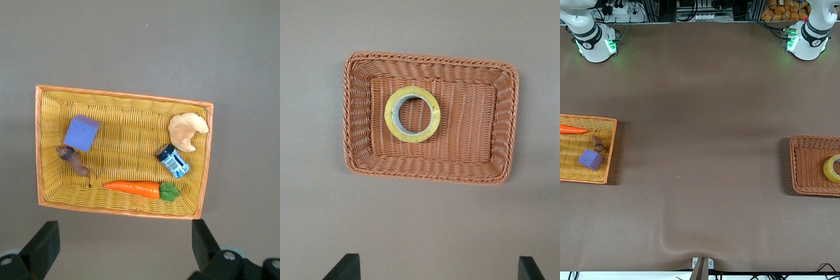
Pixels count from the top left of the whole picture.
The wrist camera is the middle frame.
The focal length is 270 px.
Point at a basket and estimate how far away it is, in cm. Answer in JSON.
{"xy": [504, 117], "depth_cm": 56.0}
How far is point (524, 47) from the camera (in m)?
0.572
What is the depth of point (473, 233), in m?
0.645
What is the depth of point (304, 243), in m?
0.654
